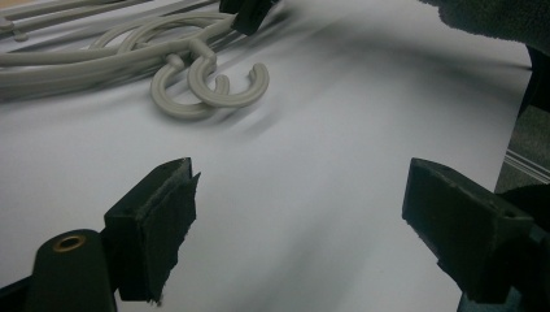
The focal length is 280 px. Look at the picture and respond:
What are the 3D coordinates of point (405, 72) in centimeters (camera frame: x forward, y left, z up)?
(32.0, -14.9, 9.6)

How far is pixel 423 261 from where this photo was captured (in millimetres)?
185

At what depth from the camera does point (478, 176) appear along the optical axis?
0.773 feet

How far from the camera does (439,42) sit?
0.372 meters

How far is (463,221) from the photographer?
0.074m

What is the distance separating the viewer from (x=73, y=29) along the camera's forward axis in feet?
0.991

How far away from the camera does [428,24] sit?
0.401 metres

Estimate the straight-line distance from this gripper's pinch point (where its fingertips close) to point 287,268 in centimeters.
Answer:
8.6

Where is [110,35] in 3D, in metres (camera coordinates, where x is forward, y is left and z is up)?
(0.277, 0.163, 0.119)

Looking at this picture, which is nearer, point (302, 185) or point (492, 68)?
point (302, 185)

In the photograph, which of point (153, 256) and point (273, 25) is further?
point (273, 25)

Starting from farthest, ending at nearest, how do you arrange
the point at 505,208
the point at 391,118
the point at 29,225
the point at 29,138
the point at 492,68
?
1. the point at 492,68
2. the point at 391,118
3. the point at 29,138
4. the point at 29,225
5. the point at 505,208

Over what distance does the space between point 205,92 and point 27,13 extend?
0.221 metres

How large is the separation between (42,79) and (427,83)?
368 mm

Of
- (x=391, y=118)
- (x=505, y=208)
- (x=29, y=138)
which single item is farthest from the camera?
(x=391, y=118)

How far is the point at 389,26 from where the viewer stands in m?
0.384

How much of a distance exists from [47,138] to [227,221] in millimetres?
154

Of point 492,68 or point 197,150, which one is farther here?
point 492,68

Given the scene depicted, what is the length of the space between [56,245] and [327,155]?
0.639 feet

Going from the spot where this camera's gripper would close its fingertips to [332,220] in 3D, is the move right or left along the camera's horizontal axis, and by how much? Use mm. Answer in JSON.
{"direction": "right", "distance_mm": 31}

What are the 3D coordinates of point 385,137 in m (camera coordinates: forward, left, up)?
(0.253, -0.099, 0.017)

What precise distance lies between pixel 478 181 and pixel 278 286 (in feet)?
0.617

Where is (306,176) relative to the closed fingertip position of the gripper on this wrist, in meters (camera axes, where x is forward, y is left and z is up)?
(0.103, -0.015, -0.008)

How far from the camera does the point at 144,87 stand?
25.7 cm

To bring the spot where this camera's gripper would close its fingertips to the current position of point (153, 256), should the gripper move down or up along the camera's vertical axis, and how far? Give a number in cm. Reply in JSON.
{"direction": "down", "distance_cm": 1.7}

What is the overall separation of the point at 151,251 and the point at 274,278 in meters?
0.117

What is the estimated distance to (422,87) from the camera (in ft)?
0.999
